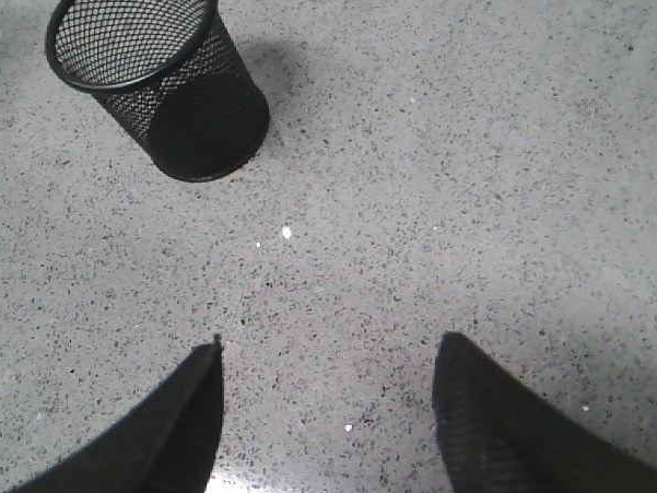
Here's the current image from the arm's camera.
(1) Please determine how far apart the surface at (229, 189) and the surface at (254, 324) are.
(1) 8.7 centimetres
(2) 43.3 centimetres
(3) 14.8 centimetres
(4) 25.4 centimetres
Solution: (1)
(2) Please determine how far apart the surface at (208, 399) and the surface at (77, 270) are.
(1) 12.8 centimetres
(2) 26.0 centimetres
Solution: (2)
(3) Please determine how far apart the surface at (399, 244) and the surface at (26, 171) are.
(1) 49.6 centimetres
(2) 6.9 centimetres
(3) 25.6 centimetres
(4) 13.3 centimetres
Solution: (3)
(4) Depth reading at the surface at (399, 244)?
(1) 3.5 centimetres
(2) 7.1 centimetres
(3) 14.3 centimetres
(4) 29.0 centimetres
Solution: (4)
